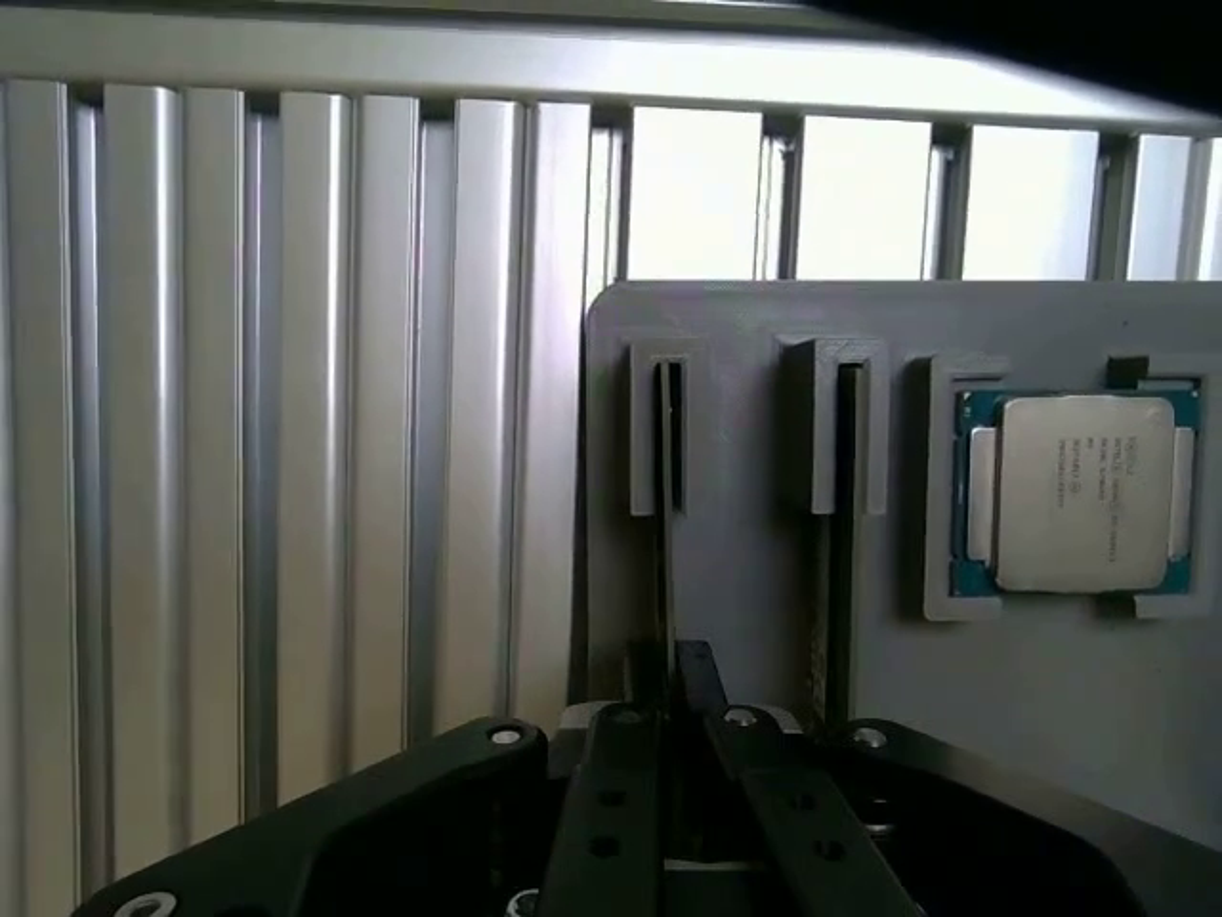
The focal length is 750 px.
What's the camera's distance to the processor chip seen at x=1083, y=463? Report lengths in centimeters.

about 16.0 centimeters

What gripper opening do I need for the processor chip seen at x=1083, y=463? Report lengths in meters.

about 0.038 meters

